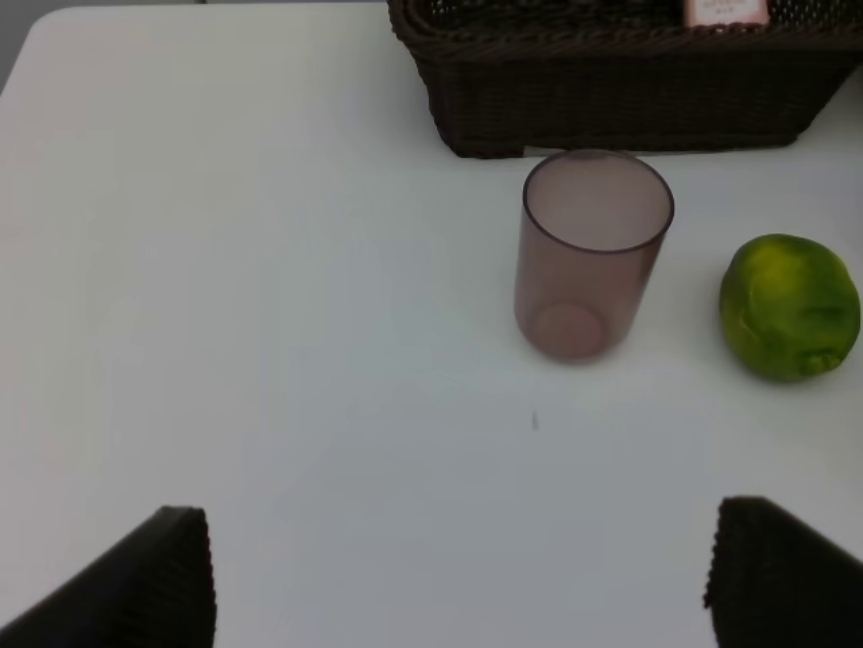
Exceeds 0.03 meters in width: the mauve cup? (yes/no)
yes
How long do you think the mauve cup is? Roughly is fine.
0.11 meters
